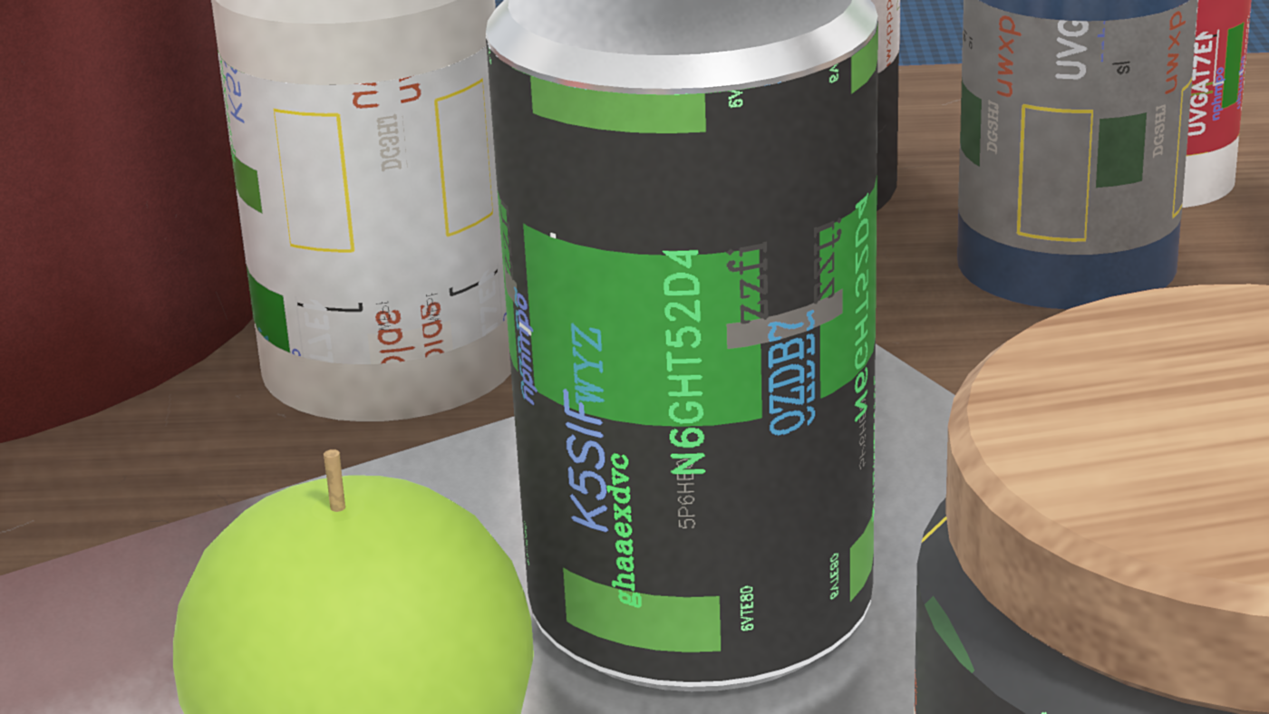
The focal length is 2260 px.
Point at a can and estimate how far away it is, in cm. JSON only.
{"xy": [691, 326], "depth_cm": 37.2}
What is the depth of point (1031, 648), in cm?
23.3
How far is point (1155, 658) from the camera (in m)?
0.220
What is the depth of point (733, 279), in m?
0.368
